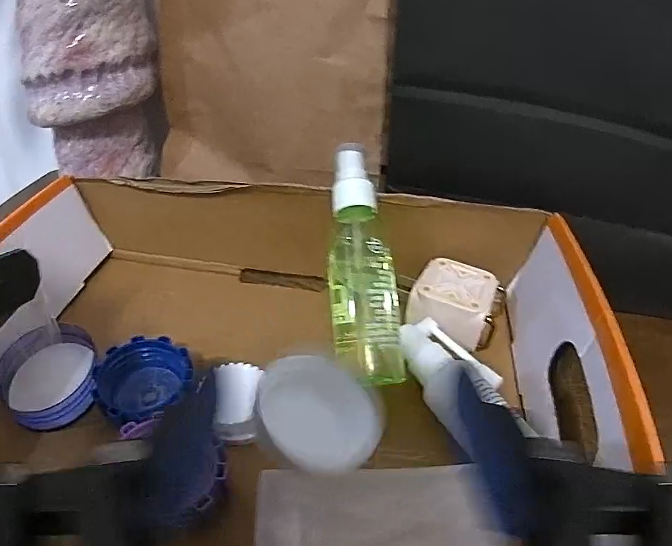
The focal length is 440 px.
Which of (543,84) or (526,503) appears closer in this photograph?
(526,503)

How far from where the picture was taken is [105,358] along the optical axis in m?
0.20

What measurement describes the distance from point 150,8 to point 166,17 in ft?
0.12

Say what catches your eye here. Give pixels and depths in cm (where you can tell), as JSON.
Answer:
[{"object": "green spray bottle", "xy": [362, 295], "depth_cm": 19.9}, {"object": "small white ribbed cap", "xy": [232, 397], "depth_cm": 18.7}, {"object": "round translucent lid", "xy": [319, 418]}, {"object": "white bottle", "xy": [437, 354], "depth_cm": 20.1}, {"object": "cardboard box", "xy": [174, 223], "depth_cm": 27.3}]

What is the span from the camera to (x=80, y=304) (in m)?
0.26

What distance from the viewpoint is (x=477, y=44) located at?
202mm

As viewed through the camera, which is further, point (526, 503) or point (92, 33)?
point (92, 33)

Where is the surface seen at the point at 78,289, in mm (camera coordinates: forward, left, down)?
(261, 177, 13)

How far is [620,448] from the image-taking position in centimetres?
11.6

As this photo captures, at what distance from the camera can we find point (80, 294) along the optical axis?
0.860 ft

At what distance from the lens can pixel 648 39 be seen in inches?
6.55

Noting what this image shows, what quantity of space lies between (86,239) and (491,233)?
269mm

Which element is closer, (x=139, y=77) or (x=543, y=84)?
(x=543, y=84)

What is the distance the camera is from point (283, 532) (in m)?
0.12

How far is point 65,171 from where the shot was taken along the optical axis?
33.3 centimetres

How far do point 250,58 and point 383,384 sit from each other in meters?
0.24

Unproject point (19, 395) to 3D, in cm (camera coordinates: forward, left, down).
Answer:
(18.8, 17.6, 7.1)

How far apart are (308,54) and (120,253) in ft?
0.65
